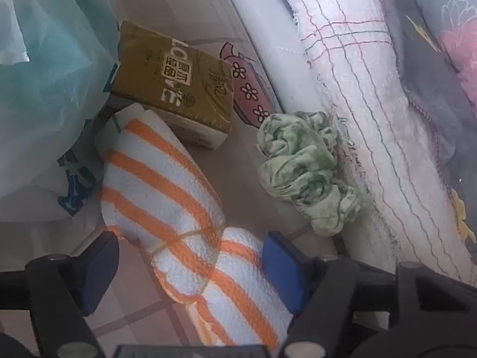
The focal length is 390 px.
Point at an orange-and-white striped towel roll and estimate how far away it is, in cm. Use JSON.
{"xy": [182, 210], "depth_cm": 16.6}
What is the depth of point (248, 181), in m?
0.23
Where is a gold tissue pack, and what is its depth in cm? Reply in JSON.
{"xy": [172, 86], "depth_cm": 20.4}
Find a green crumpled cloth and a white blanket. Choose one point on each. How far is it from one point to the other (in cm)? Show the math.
Green crumpled cloth: at (301, 169), depth ≈ 21.5 cm
White blanket: at (333, 29), depth ≈ 28.8 cm
Gap in the image plane ≈ 12.1 cm
Depth gap = 28.8 − 21.5 = 7.3 cm
Total distance = √(gap in the image plane² + depth gap²) = √(12.1² + 7.3²) = 14.1 cm
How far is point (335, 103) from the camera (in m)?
0.27
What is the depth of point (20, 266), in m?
0.15
